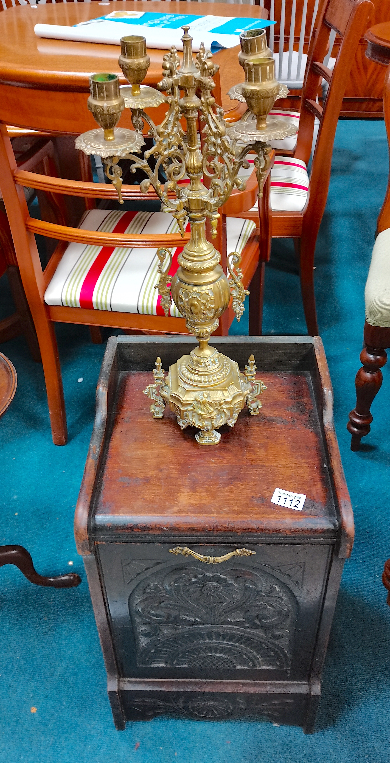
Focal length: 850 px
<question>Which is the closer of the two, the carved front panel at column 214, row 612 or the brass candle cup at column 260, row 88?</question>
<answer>the brass candle cup</answer>
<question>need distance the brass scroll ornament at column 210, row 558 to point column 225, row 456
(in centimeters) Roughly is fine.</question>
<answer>about 15 cm</answer>
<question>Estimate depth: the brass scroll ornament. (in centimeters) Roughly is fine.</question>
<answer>about 117 cm</answer>
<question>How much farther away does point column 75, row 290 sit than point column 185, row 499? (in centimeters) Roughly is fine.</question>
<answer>about 47 cm</answer>
